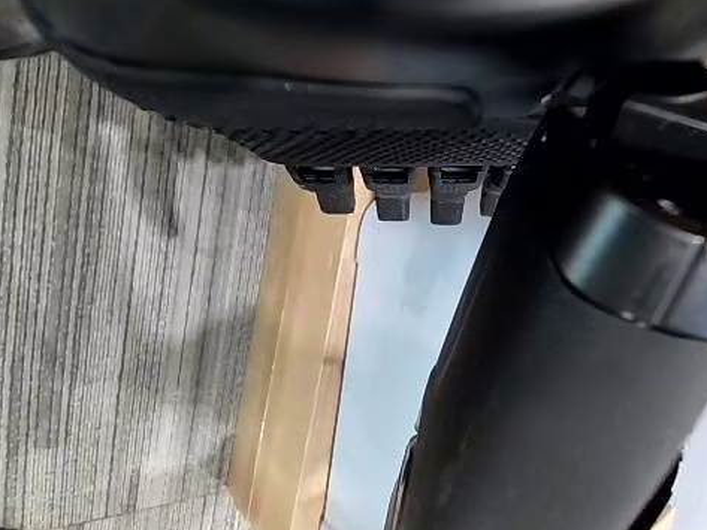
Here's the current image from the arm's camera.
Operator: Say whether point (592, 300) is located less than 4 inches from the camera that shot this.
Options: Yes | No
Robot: Yes
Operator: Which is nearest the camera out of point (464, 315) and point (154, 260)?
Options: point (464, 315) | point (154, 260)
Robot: point (464, 315)
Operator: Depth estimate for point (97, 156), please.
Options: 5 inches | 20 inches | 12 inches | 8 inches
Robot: 20 inches
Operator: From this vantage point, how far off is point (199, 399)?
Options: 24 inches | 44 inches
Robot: 24 inches
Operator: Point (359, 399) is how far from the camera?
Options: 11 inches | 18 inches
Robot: 18 inches
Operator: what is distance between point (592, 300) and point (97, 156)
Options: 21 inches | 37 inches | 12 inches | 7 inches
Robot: 21 inches
